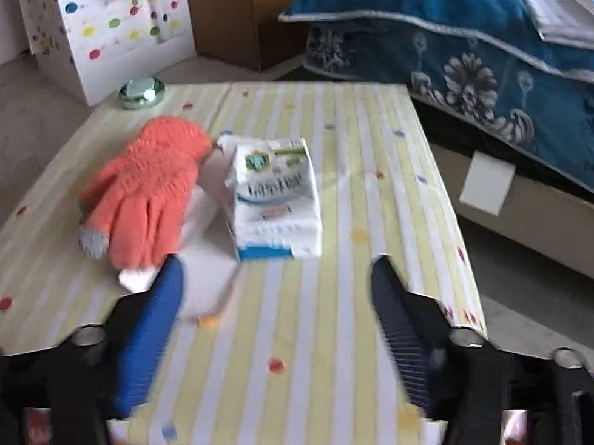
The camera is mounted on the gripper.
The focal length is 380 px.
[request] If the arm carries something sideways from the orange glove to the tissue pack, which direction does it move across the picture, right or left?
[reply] Right.
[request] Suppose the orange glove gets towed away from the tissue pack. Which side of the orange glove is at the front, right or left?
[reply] Left.
